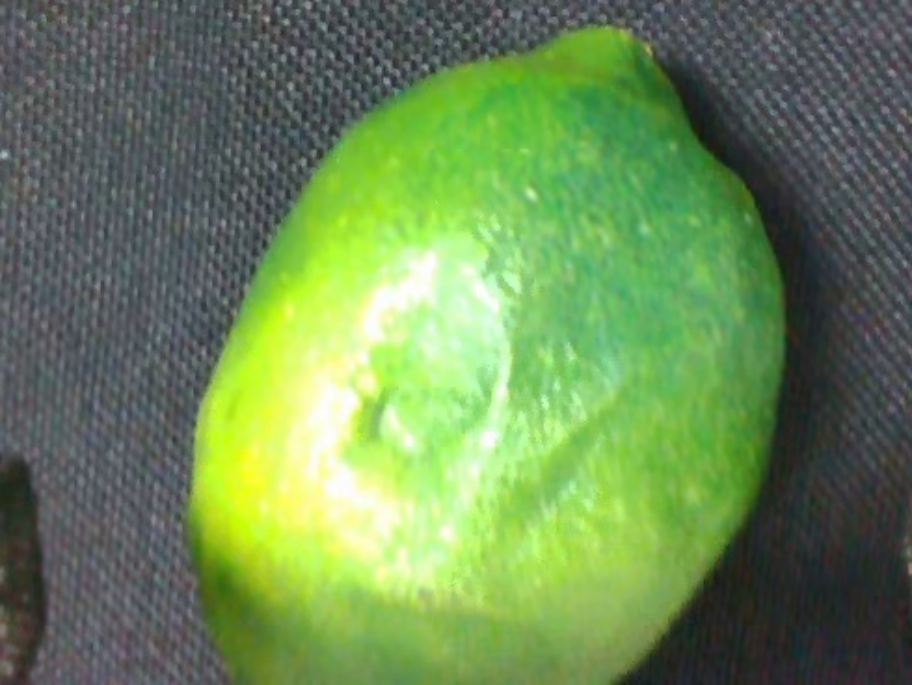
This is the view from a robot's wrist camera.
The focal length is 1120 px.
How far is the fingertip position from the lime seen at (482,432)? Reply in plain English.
From the fingertips, the distance to the lime seen at (482,432) comes to 17 mm.
